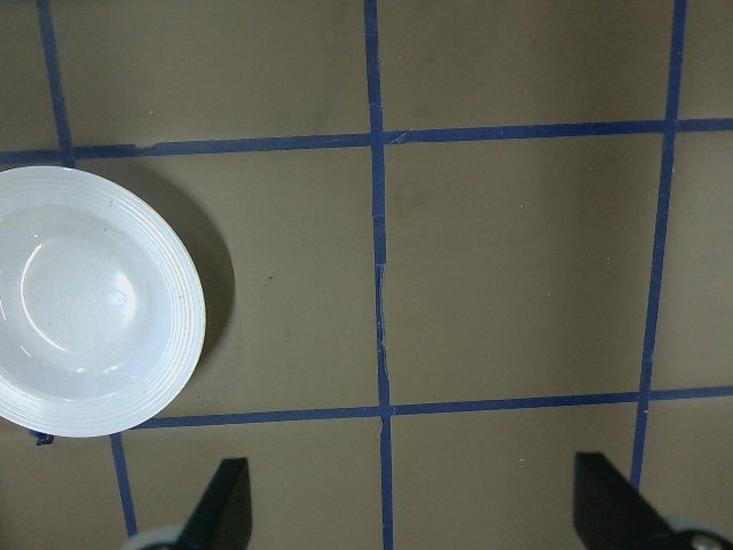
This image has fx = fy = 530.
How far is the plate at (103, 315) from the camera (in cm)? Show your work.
Real size ~ 21.1 cm
Opposite edges: (102, 178), (102, 433)
Apparent size = 433 - 178 = 255 px
Distance = focal length * real size / apparent size = 530 * 21.1 / 255 = 43.9 cm
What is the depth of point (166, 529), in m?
0.508
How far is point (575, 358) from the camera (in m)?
0.477
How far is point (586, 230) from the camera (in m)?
0.448
